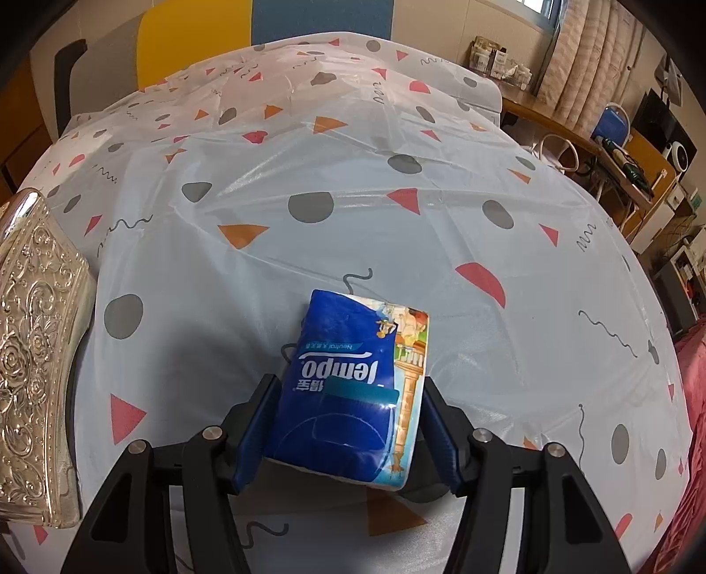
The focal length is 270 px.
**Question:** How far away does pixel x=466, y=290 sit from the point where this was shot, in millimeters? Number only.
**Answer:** 152

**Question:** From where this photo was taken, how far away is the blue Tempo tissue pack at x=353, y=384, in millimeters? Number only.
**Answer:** 92

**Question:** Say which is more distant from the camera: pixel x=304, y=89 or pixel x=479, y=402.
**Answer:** pixel x=304, y=89

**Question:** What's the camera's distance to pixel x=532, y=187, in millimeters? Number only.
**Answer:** 229

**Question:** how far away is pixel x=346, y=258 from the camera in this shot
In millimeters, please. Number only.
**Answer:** 157

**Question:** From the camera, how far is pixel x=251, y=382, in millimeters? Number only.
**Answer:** 118

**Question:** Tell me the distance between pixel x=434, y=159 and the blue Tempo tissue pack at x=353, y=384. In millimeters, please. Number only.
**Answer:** 227

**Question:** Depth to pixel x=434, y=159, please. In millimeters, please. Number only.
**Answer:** 220

